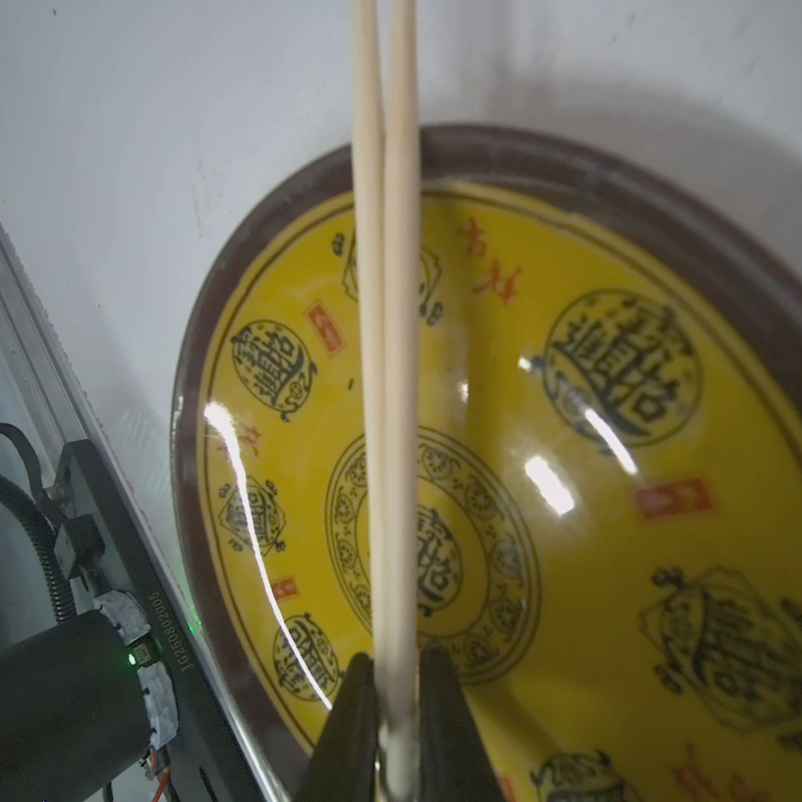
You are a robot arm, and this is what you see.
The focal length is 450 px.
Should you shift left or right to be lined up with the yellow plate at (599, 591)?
Right.
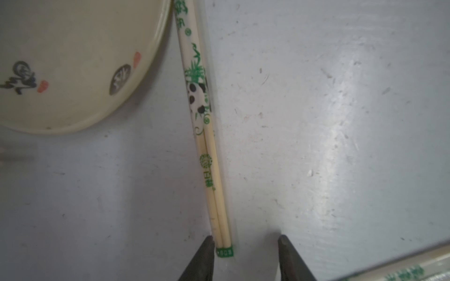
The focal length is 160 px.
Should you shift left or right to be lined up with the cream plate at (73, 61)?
Left.
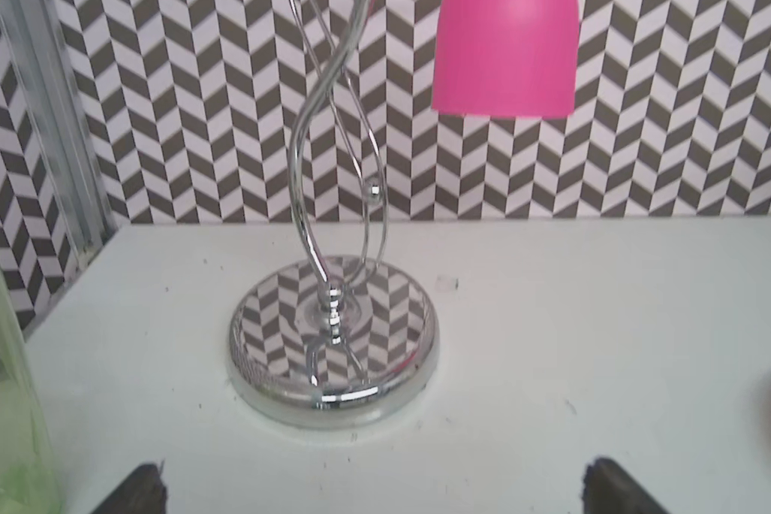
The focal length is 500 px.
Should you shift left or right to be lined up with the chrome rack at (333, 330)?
Left.
